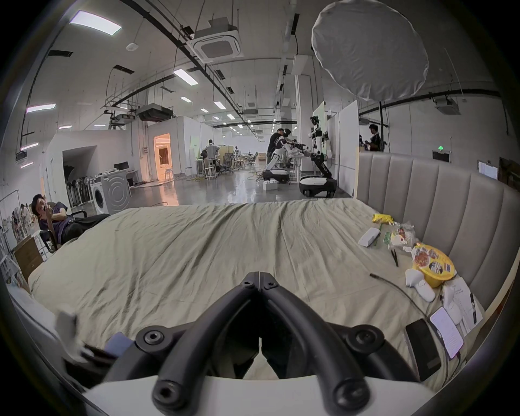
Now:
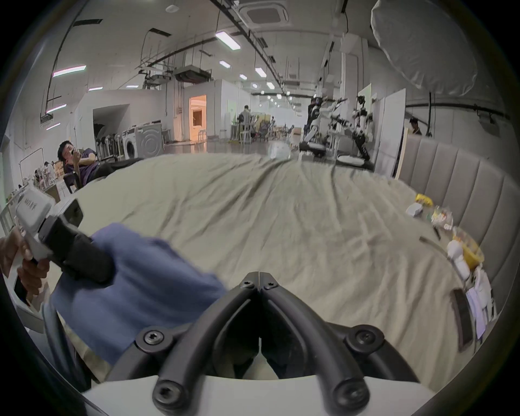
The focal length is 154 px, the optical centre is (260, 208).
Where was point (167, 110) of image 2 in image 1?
[133, 151]
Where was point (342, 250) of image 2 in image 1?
hidden
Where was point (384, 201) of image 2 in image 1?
[333, 239]
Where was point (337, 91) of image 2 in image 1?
[294, 112]
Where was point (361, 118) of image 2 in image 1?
[317, 138]
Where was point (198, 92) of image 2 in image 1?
[162, 131]
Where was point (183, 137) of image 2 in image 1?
[151, 177]
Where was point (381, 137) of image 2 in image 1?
[340, 151]
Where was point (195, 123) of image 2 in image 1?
[162, 162]
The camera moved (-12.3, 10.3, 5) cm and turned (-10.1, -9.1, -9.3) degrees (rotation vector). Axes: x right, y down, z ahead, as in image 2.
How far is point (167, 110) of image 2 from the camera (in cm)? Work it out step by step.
Same point in image 1: (133, 151)
Lens distortion: too large to triangulate
Depth ~ 545.9 cm
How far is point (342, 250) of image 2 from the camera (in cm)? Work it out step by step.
Same point in image 1: hidden, so can't triangulate
Depth ~ 26.6 cm
